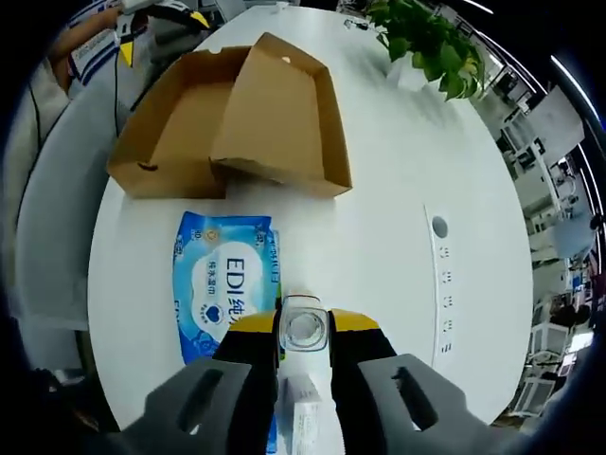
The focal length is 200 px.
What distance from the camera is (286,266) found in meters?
0.234

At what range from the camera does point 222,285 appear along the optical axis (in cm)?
17.9

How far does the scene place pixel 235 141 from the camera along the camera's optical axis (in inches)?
7.38

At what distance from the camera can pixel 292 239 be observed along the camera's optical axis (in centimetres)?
24.5

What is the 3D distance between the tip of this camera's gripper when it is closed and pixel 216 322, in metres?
0.113

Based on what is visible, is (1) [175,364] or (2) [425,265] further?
(2) [425,265]

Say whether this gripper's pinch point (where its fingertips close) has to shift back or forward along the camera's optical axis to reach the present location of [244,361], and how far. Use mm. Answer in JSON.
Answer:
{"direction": "back", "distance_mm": 67}

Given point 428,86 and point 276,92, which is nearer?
point 276,92

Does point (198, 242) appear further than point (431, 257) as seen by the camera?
No

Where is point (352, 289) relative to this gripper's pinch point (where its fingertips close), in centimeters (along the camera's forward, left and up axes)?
(10.8, -5.0, -2.6)

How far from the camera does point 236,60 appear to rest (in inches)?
10.83

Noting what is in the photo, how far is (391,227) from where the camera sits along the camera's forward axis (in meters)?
0.271

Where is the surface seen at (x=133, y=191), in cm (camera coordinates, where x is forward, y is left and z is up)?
(19.9, 23.5, 4.5)

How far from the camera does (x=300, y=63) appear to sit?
30.5cm

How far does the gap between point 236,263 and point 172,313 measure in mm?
120

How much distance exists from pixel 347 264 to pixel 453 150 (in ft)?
1.366

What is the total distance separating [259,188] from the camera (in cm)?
26.0

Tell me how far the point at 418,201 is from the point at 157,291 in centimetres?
41.5

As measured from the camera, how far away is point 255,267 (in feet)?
0.633

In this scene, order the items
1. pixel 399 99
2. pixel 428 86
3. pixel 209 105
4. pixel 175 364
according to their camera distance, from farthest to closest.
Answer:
pixel 428 86 → pixel 399 99 → pixel 209 105 → pixel 175 364

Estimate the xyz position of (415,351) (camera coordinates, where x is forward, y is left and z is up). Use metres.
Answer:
(0.216, -0.164, -0.187)

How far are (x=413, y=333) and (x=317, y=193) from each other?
0.793ft

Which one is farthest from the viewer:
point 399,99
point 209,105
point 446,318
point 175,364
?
point 399,99

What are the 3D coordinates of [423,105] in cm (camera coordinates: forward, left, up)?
(41.7, -33.9, 33.7)

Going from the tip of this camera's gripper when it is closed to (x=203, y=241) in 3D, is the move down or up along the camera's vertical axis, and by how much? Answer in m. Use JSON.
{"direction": "up", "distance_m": 0.037}

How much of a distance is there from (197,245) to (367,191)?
239 millimetres

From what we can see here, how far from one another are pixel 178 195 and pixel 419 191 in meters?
0.378
